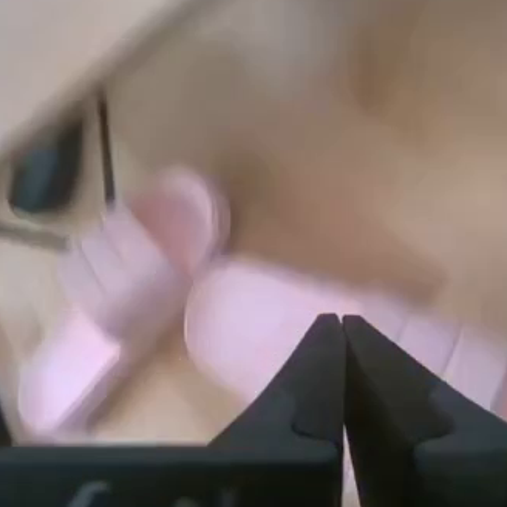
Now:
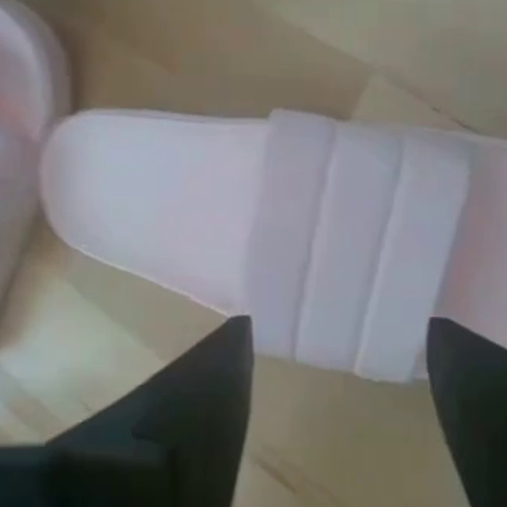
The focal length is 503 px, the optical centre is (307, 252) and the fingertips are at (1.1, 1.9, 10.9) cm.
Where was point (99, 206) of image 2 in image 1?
[222, 331]
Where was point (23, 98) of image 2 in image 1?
[194, 244]
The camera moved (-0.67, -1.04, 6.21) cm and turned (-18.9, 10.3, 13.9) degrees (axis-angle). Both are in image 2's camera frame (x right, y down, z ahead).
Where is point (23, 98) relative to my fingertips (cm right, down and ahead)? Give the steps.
In image 1: (194, 244)
Lens distortion: small
Without the rotation = (194, 244) rotated by (18.9, -10.3, -13.9) degrees = (65, 110)
Parallax in x = 65 − 23 = 42 px
Pixels from centre = 65 − 307 = -242 px
Depth = (focal length × move right − pixels from centre × move ahead) ÷ parallax = (503 × (-0.67) − (-242) × 6.21) ÷ 42 = (-337.01 − (-1502.82)) ÷ 42 = 1165.81 ÷ 42 = 27.8 cm
Right of the camera ≈ -15.9 cm
Down from the camera ≈ -8.7 cm
Offset = (right, down, depth) − fingertips = (-15.9, -8.7, 27.8) − (1.1, 1.9, 10.9) = (-17.0, -10.6, 16.9) cm
Would the fingertips close on that exact spot? no
